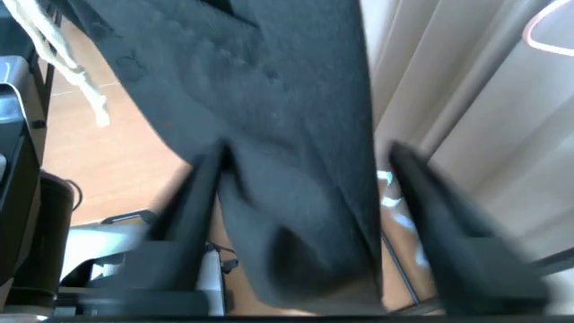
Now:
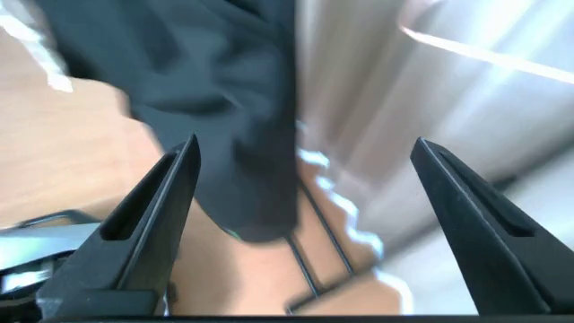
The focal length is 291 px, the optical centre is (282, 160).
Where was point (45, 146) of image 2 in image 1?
[130, 151]
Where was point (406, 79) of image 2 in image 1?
[498, 93]
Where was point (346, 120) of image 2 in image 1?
[420, 137]
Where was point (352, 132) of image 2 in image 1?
[426, 150]
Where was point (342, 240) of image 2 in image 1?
[408, 266]
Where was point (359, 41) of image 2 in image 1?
[439, 52]
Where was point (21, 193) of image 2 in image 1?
[109, 191]
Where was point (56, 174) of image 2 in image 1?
[138, 176]
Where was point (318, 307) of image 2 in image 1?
out of view
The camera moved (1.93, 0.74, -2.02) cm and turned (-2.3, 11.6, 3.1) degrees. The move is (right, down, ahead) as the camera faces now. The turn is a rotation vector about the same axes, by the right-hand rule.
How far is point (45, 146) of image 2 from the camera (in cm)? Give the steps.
Match in image 1: (130, 151)
Lens distortion: small
Corrected for the turn = (130, 151) rotated by (2.3, -11.6, -3.1) degrees = (44, 148)
Parallax in y = 148 - 146 = 2 px, too small to triangulate
Estimated depth ~ 118.3 cm
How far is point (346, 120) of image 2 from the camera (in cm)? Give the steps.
Match in image 1: (420, 137)
Lens distortion: small
Corrected for the turn = (420, 137) rotated by (2.3, -11.6, -3.1) degrees = (352, 122)
Parallax in x = 352 - 346 = 6 px, too small to triangulate
Estimated depth ~ 101.3 cm
